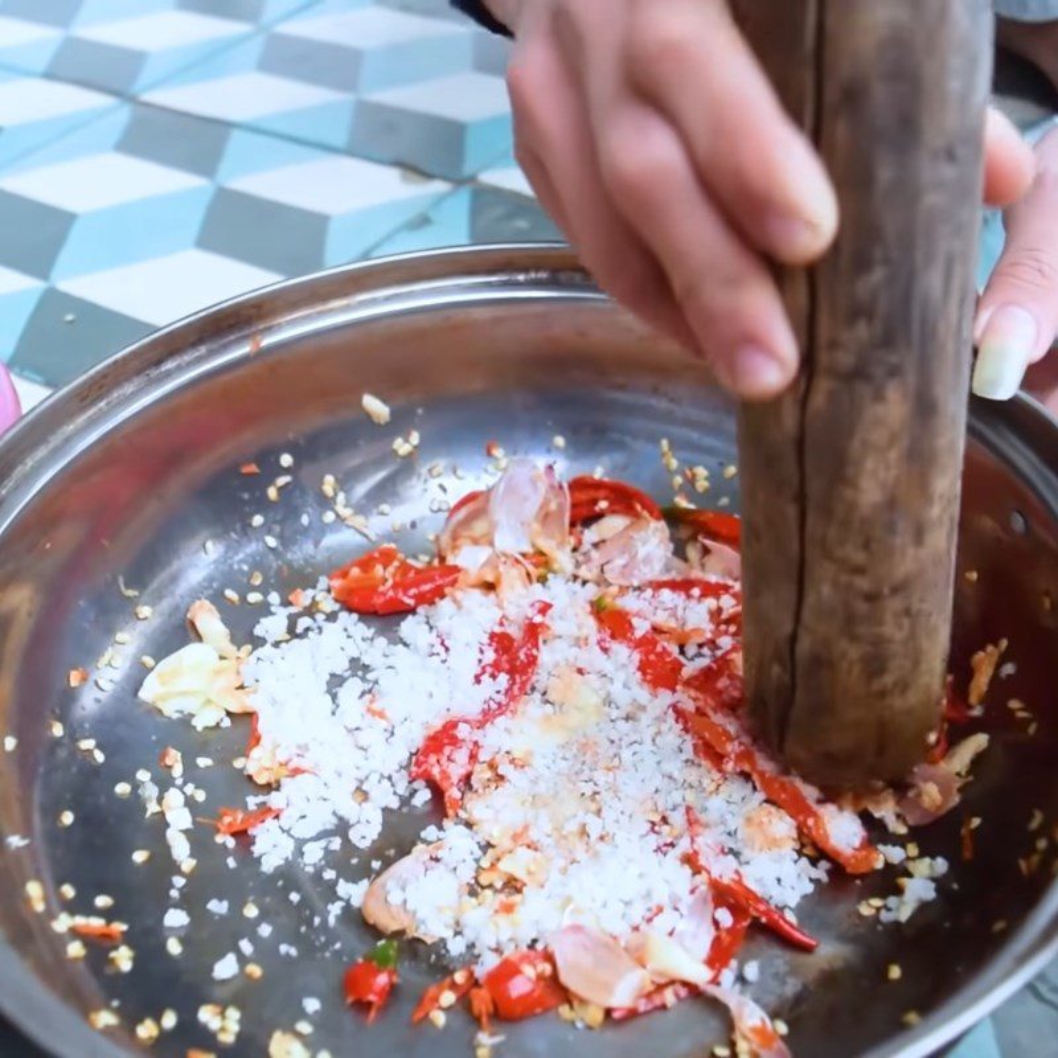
the depth at the red chili pepper at pixel (x=452, y=735)?
38.1 cm, roughly.
